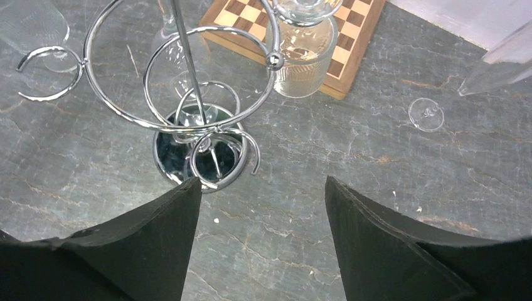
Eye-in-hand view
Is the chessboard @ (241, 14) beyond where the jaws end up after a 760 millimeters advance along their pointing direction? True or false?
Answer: False
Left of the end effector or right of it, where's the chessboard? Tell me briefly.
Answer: Left!
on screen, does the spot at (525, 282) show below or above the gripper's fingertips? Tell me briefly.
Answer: In the image, the spot at (525, 282) is below the gripper's fingertips.
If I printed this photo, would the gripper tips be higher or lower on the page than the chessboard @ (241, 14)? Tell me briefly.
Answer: In the photo, the gripper tips appear lower than the chessboard @ (241, 14).
